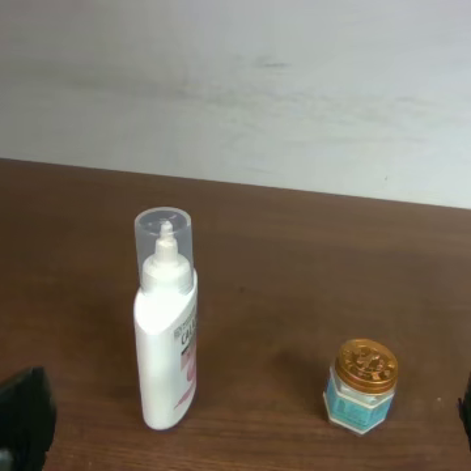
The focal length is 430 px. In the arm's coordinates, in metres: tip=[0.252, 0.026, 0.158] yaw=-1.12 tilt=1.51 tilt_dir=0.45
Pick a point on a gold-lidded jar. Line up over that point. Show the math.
Gold-lidded jar: at (364, 383)
Where the gripper would land: below the picture
Error right in the picture ≈ 0.075 m
Error up in the picture ≈ 0.116 m
Picture right, in the arm's axes = (cos(yaw), sin(yaw)) = (cos(-1.12), sin(-1.12)) = (0.436, -0.900)
Picture up, in the arm's axes = (-sin(yaw), cos(yaw)) = (0.900, 0.436)
Move = error right × picture right + error up × picture up = 0.075 × (0.436, -0.900) + 0.116 × (0.900, 0.436) = (0.137, -0.017) m
Goal = tip + move = (0.252, 0.026) + (0.137, -0.017) = (0.389, 0.009) m
Distance to move = √(0.137² + (-0.017)²) = 0.138 m
Lined up to begin with (within 0.02 m)? 0.138 ≥ 0.02, so no
